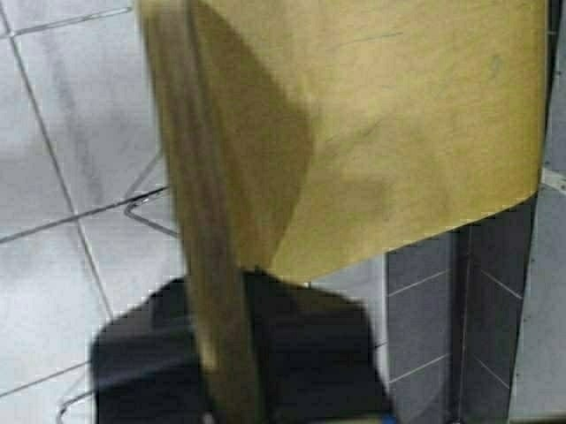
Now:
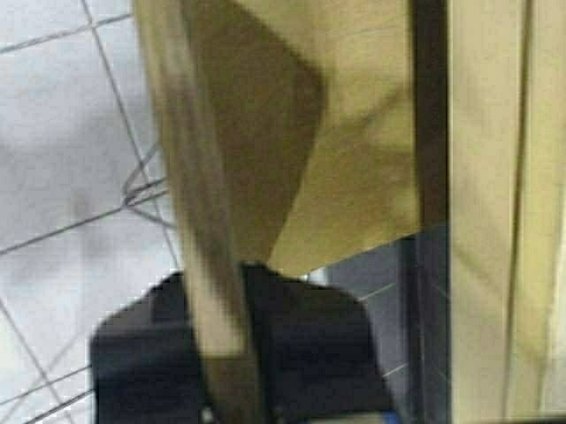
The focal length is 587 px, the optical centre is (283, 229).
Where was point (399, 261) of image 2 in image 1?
[450, 249]
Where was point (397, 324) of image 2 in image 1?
[443, 313]
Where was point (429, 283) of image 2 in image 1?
[482, 267]
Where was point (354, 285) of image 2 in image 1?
[405, 271]
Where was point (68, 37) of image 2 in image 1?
out of view
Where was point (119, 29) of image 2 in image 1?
out of view
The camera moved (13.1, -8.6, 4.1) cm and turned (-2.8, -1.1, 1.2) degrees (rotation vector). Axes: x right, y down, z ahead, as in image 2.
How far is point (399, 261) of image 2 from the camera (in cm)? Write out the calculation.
In image 1: (450, 249)
Lens distortion: small
Without the rotation = (450, 249) rotated by (2.8, 1.1, -1.2) degrees = (462, 217)
Parallax in x = 462 - 399 = 63 px
Pixels from centre = 462 - 283 = 179 px
Depth = (focal length × move right - pixels from centre × move ahead) / parallax = (587 × 13.1 - 179 × 4.1) / 63 = (7689.7 - 733.9) / 63 = 6955.8 / 63 = 110.4 cm
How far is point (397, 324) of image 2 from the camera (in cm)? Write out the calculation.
In image 1: (443, 313)
Lens distortion: small
Without the rotation = (443, 313) rotated by (2.8, 1.1, -1.2) degrees = (456, 281)
Parallax in x = 456 - 397 = 59 px
Pixels from centre = 456 - 283 = 173 px
Depth = (focal length × move right - pixels from centre × move ahead) / parallax = (587 × 13.1 - 173 × 4.1) / 59 = (7689.7 - 709.3) / 59 = 6980.4 / 59 = 118.3 cm
